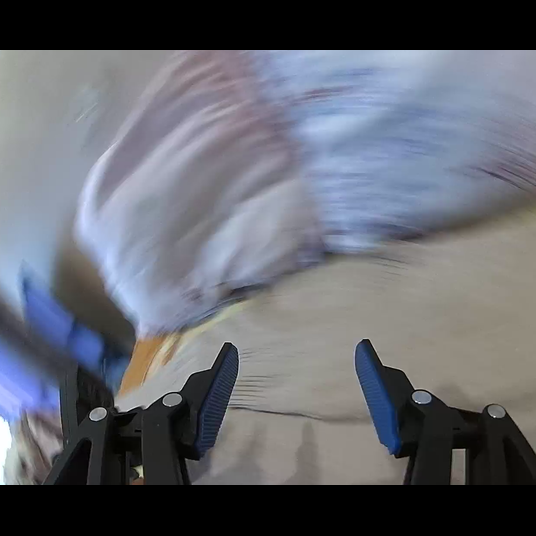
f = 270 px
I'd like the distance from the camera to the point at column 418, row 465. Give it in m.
It's roughly 0.042 m from the lens.
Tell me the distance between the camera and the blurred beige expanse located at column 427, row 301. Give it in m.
Roughly 0.183 m from the viewpoint.
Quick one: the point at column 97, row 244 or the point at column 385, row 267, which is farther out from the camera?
The point at column 97, row 244 is deeper.
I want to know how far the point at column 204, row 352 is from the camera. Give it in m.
Depth: 0.362 m.
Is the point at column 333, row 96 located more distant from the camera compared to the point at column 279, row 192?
No
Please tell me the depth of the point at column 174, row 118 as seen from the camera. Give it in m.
About 0.282 m from the camera.
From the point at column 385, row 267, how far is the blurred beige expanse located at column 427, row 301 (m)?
~0.063 m
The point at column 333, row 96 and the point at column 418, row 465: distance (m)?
0.262 m
